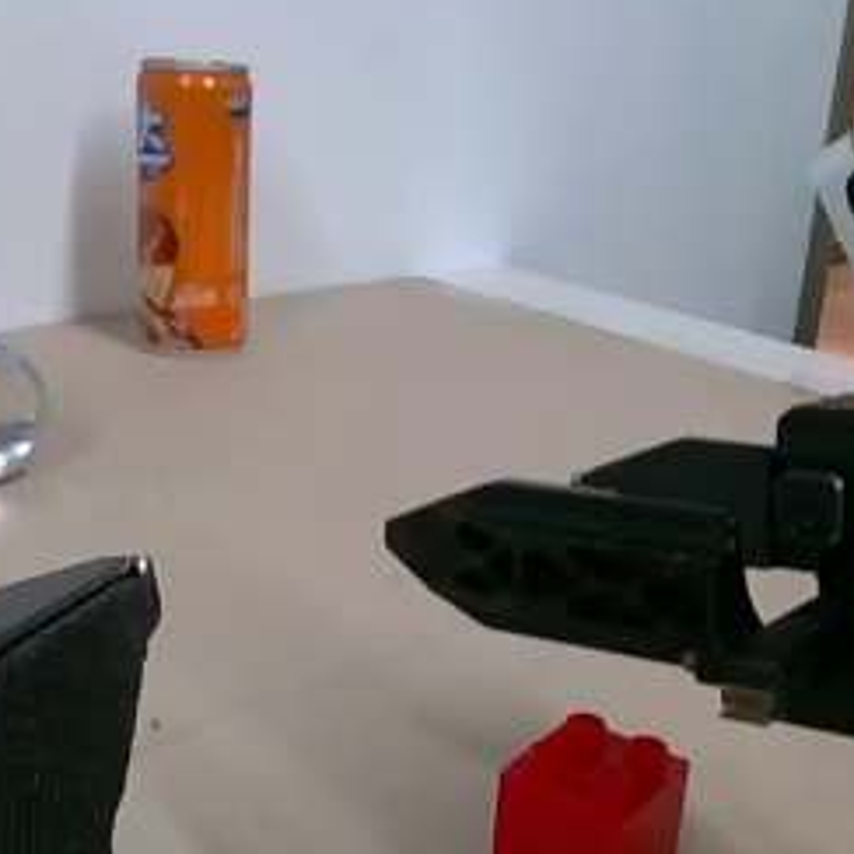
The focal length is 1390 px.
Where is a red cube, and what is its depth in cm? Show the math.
Pixel: (589, 831)
Edges: (496, 825), (676, 851)
Size in the image = √((676 - 496)² + (851 - 825)²) = 182 px
Actual size ≈ 4.1 cm
Distance from the camera = focal length · actual size / size in the image = 1390 · 4.1 / 182 = 31.3 cm
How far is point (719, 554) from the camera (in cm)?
24.3
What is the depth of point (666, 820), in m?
0.304
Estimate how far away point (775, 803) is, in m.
0.367
